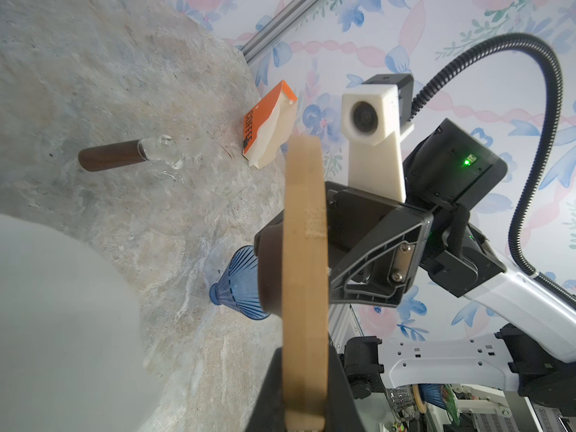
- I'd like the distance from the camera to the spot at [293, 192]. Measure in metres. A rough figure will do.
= 0.07
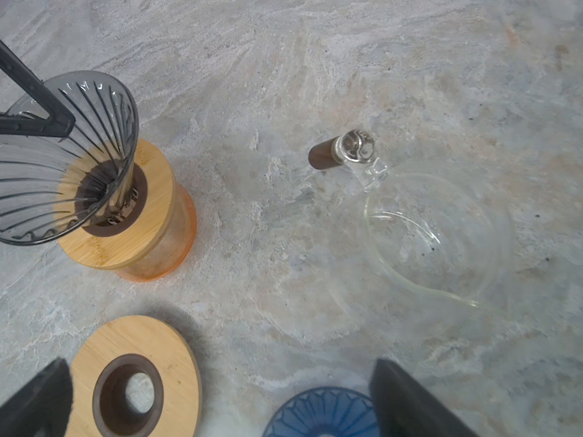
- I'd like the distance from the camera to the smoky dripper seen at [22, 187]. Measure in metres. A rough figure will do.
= 0.18
